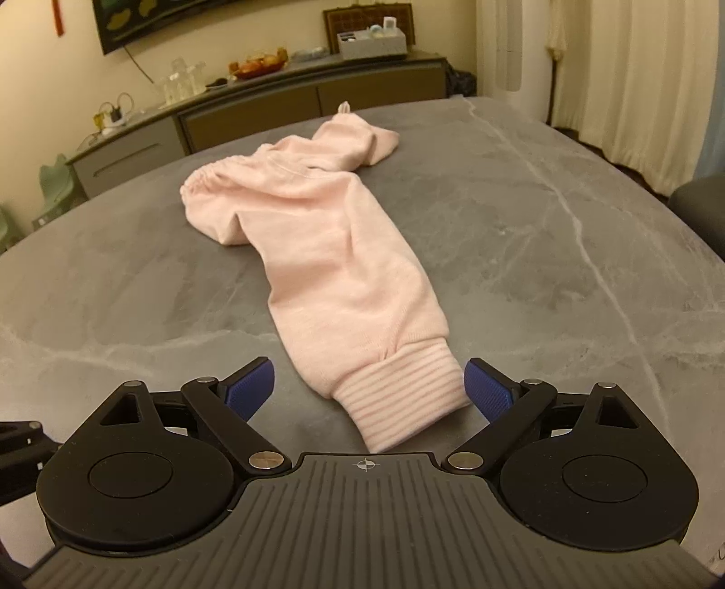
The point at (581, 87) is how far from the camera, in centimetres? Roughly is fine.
Close to 123 centimetres.
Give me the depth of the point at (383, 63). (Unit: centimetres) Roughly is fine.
Approximately 119 centimetres.
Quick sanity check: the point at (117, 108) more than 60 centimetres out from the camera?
Yes
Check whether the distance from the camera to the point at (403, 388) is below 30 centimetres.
Yes
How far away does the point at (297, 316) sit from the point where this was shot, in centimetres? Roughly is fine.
Approximately 21 centimetres.
